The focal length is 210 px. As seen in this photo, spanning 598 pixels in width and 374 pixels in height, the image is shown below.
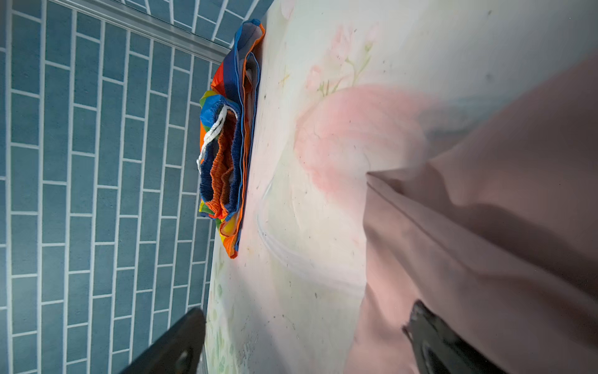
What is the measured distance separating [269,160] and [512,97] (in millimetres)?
225

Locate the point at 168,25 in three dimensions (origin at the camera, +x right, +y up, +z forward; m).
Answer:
(-0.293, 0.340, 0.452)

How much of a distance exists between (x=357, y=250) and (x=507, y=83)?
0.099m

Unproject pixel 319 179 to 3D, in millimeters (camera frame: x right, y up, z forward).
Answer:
(13, 11, 173)

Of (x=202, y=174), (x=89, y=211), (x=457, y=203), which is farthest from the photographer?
(x=89, y=211)

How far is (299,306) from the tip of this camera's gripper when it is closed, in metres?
0.100

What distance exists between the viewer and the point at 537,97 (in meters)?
0.070

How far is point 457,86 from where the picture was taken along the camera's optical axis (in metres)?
0.091

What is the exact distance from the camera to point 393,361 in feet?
0.348

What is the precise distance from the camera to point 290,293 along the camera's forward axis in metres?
0.199

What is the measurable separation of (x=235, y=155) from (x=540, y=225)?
32.8 centimetres

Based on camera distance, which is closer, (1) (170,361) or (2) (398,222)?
(1) (170,361)

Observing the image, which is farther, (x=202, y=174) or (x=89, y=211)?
(x=89, y=211)

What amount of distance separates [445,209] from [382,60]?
0.293 feet

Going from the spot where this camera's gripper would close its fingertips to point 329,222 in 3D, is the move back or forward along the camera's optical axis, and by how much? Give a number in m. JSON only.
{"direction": "forward", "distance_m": 0.064}

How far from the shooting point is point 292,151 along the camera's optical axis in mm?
216

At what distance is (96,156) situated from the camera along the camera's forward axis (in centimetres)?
45.8

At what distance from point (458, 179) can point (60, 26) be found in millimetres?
676

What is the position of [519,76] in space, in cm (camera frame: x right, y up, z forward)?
(7.7, 3.9, 7.5)

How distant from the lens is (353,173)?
140mm

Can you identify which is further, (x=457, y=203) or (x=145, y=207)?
(x=145, y=207)

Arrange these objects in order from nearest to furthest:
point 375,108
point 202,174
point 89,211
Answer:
point 375,108 → point 202,174 → point 89,211

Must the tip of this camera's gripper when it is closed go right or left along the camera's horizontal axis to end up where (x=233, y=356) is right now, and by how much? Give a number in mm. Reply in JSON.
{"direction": "left", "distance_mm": 115}

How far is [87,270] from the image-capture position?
0.488 meters

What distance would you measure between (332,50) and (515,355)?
0.634 ft

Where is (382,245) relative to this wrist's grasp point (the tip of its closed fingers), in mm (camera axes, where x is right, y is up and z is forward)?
(44, 24, 20)

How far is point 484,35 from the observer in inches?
3.33
